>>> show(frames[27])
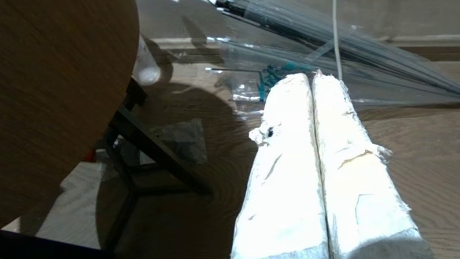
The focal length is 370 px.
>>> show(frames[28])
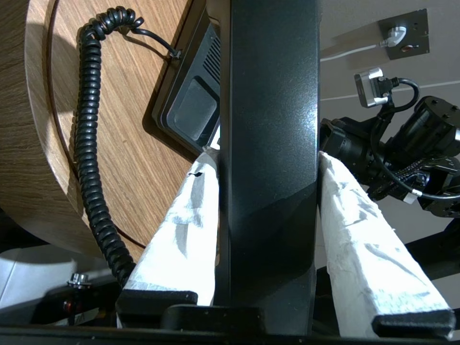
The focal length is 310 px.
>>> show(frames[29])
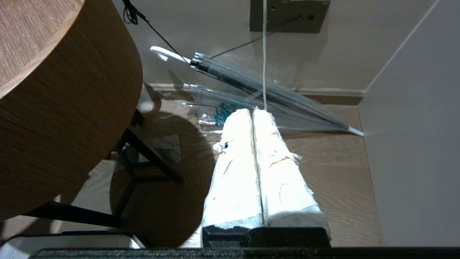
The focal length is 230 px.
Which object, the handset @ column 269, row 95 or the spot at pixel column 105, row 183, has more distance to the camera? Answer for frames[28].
the spot at pixel column 105, row 183
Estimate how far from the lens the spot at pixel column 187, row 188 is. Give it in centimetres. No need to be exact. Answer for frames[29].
75 cm
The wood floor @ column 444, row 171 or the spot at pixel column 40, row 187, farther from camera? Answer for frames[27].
the wood floor @ column 444, row 171
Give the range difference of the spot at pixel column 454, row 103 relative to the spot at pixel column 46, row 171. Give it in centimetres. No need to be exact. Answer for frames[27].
40 cm
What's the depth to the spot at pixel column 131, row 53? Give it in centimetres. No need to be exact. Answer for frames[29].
36 cm
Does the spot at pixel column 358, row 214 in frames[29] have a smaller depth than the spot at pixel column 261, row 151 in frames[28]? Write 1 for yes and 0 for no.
0
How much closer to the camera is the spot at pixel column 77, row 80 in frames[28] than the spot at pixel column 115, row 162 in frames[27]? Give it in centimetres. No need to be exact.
53 cm
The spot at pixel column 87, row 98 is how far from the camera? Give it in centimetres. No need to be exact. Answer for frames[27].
33 cm
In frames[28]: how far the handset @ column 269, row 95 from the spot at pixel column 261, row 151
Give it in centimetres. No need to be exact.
2 cm
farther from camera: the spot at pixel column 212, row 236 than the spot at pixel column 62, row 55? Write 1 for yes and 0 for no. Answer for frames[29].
0
